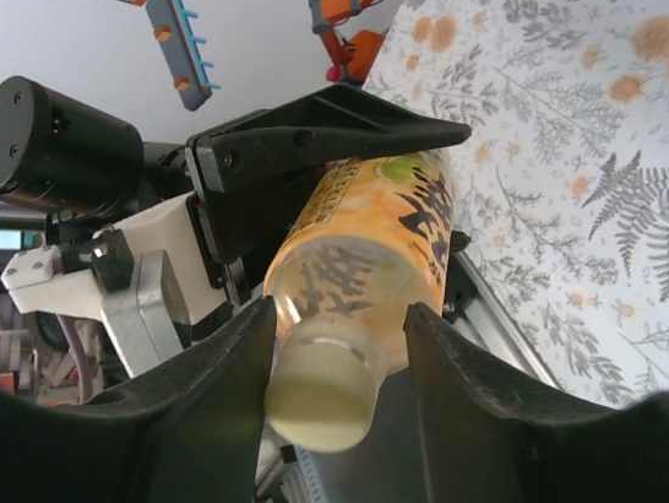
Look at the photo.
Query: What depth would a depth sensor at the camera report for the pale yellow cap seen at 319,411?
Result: around 12.7 cm
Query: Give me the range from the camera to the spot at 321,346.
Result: around 12.9 cm
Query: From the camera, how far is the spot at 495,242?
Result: around 47.7 cm
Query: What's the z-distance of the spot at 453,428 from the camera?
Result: around 8.4 cm
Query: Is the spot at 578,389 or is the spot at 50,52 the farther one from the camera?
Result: the spot at 50,52
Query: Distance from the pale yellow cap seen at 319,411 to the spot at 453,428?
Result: around 5.1 cm
